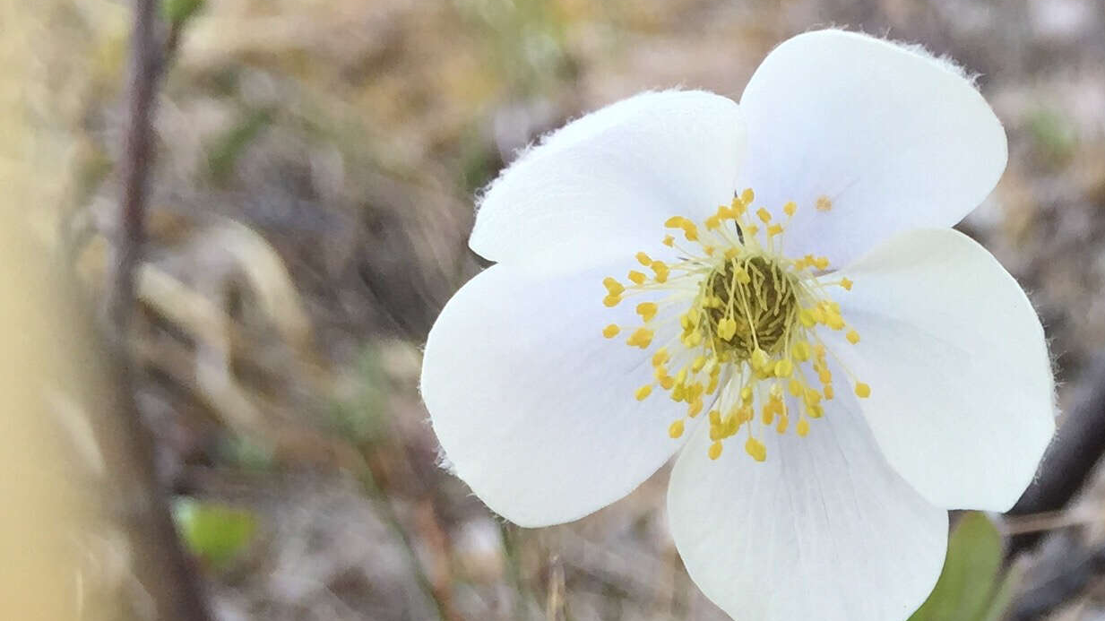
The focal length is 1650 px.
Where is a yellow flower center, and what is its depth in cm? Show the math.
Position in the image: (738, 324)
Edges: (677, 217), (798, 435)
Size in pixels = √((798 − 677)² + (435 − 217)²) = 249 px
Physical size ≈ 1.9 cm
Distance from the camera = focal length × physical size / size in pixels = 1650 × 1.9 / 249 = 12.6 cm
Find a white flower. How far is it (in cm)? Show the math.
Position in the image: (757, 336)
Edges: (438, 323), (1044, 345)
Size in pixels = √((1044 − 438)² + (345 − 323)²) = 606 px
Physical size ≈ 4.2 cm
Distance from the camera = focal length × physical size / size in pixels = 1650 × 4.2 / 606 = 11.4 cm
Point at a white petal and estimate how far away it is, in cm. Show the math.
Position in the image: (807, 535)
Edges: (672, 490), (935, 577)
Size in pixels = √((935 − 672)² + (577 − 490)²) = 277 px
Physical size ≈ 1.9 cm
Distance from the camera = focal length × physical size / size in pixels = 1650 × 1.9 / 277 = 11.3 cm
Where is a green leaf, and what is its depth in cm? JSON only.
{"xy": [957, 607], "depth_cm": 11.4}
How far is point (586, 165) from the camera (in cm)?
11.2
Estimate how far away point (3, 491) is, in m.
0.12
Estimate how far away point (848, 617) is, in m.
0.11
